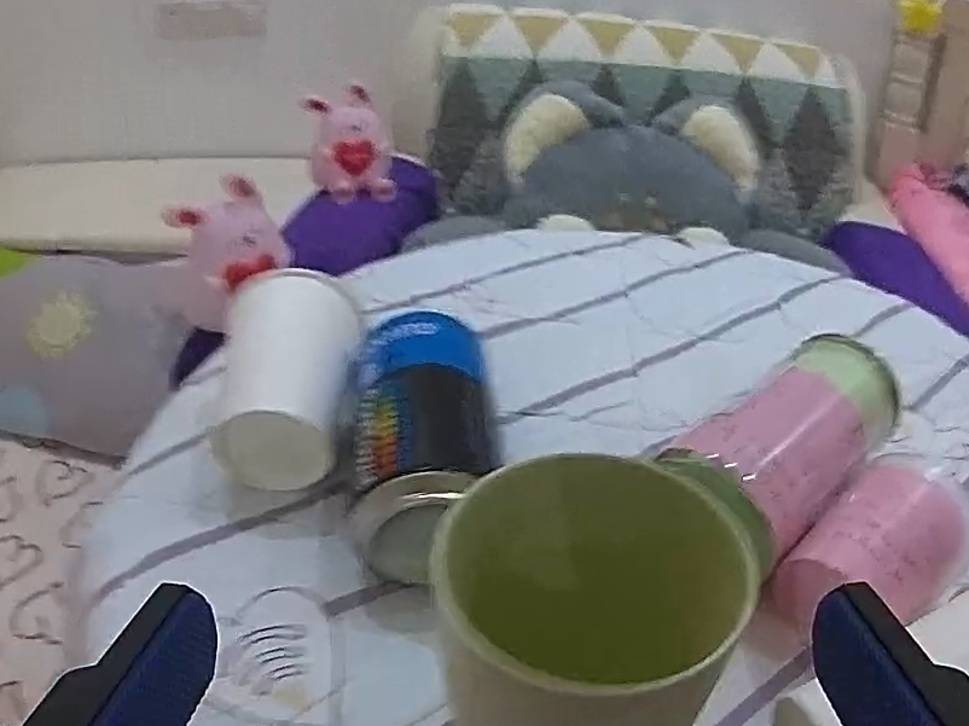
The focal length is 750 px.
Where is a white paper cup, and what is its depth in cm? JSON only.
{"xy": [294, 332], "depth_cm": 32.7}
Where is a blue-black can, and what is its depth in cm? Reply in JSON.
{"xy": [421, 404], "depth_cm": 28.8}
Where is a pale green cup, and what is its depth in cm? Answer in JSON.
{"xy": [596, 594], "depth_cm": 21.8}
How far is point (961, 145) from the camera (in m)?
1.150
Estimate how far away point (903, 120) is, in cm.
114.8
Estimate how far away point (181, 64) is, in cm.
130.7
